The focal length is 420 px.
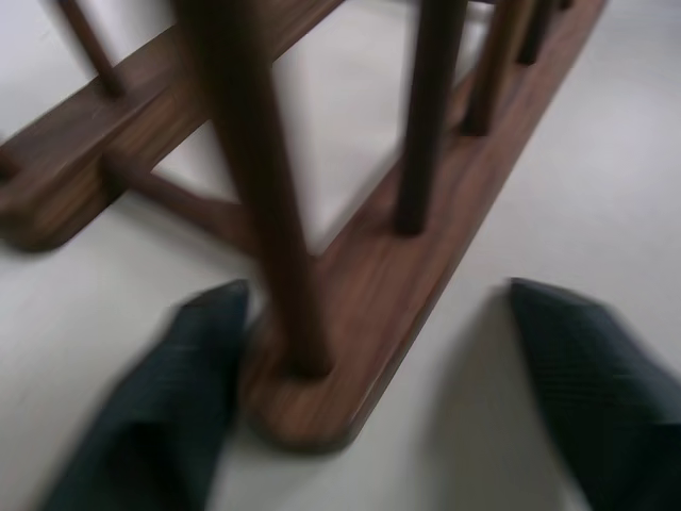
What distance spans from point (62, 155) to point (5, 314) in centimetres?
4.6

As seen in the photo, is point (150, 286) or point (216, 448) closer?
point (216, 448)

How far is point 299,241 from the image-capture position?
0.055 metres

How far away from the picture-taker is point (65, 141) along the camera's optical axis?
12.2 centimetres

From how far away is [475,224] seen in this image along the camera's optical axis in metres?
0.105

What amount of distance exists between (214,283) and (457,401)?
0.215 ft

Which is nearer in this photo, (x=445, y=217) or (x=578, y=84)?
(x=445, y=217)

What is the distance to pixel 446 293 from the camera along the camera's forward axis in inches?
4.15

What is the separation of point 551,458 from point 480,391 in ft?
0.058

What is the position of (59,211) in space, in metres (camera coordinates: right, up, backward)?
(-0.079, 0.013, -0.117)

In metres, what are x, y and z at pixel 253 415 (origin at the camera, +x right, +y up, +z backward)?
(-0.017, -0.030, -0.080)

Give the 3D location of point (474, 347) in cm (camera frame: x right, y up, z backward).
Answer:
(3.1, -2.1, -9.7)

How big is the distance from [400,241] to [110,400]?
0.066 metres

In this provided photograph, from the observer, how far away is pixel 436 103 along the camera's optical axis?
0.074 metres

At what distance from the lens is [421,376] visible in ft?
0.306

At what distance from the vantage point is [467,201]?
106 mm

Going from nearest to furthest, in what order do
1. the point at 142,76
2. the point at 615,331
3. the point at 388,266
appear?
the point at 615,331
the point at 388,266
the point at 142,76

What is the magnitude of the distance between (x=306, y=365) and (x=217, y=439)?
0.92 inches

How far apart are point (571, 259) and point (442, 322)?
40mm

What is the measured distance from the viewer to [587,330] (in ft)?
0.233

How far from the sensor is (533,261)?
10.9 cm

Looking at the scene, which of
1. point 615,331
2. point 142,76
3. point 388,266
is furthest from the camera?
point 142,76

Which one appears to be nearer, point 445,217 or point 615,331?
point 615,331
